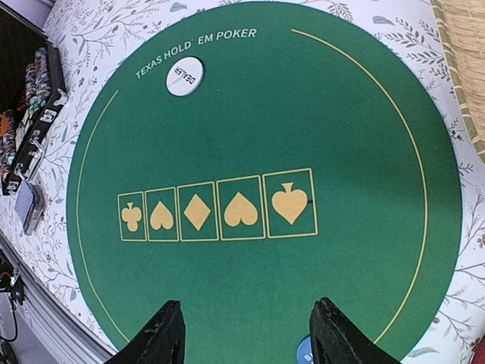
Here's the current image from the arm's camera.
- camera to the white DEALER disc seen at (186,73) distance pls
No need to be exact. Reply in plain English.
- Roughly 262 mm.
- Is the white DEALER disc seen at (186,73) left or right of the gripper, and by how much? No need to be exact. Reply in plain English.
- 64 mm left.
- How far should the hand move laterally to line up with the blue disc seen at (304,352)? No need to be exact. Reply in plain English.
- Estimate: 54 mm right.
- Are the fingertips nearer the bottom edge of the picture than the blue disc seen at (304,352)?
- No.
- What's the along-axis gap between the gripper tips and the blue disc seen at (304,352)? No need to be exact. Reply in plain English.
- 47 mm or so.
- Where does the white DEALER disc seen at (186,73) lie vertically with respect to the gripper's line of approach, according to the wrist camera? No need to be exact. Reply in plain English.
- About 81 mm up.
